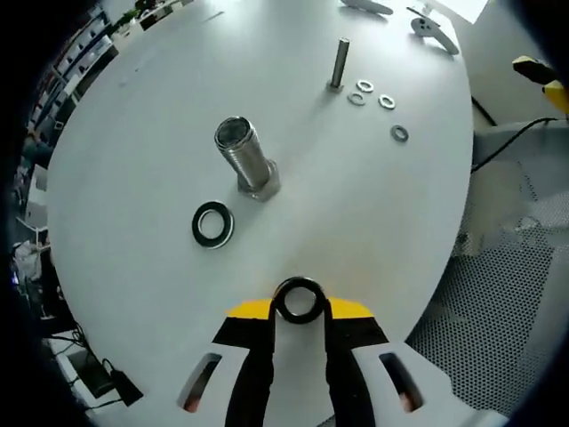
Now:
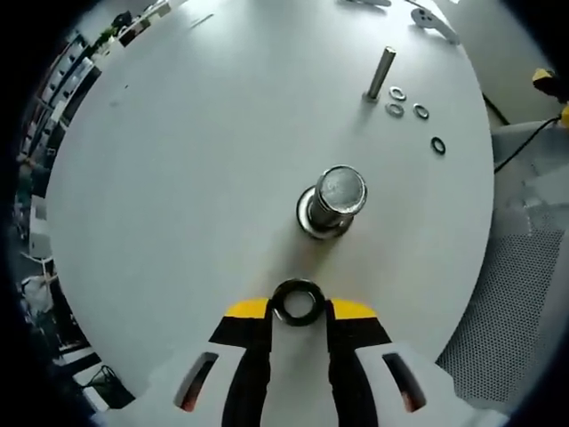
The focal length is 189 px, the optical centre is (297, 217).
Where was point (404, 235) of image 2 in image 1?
[347, 211]
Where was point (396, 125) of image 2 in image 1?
[356, 113]
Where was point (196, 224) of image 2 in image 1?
[166, 185]
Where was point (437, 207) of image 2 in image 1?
[391, 190]
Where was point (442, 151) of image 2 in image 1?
[403, 139]
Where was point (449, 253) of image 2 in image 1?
[403, 239]
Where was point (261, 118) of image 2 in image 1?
[233, 103]
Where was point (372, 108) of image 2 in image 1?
[333, 97]
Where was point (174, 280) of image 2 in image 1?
[141, 233]
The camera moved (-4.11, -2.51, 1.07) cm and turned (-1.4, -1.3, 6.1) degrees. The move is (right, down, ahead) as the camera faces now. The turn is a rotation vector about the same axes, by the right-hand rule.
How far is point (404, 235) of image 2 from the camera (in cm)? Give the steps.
In image 1: (347, 211)
Lens distortion: too large to triangulate
Depth by eye ≈ 12.4 cm
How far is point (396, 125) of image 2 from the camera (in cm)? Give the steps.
In image 1: (356, 113)
Lens distortion: too large to triangulate
Depth by eye ≈ 13.5 cm
